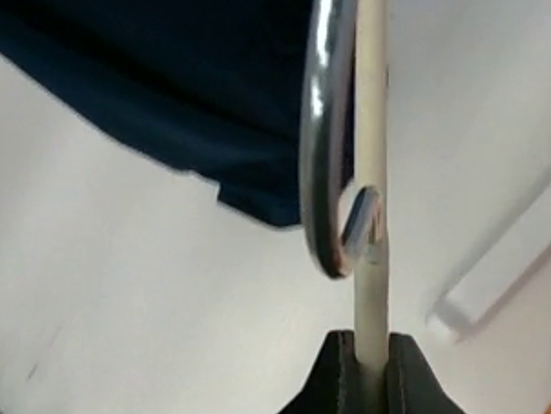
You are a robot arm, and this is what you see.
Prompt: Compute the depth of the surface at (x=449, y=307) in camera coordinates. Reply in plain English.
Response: The surface at (x=449, y=307) sits about 18.9 inches away.

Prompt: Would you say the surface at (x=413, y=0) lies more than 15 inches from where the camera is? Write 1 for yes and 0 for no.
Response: 1

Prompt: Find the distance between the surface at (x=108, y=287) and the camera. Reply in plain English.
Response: Roughly 23.4 inches.

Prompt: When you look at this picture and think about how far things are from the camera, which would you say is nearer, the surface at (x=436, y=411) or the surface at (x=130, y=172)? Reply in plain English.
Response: the surface at (x=436, y=411)

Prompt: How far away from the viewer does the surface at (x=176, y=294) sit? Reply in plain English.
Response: The surface at (x=176, y=294) sits about 22.5 inches away.

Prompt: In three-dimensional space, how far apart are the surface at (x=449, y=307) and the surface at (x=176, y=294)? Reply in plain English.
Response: Best guess: 8.5 inches.

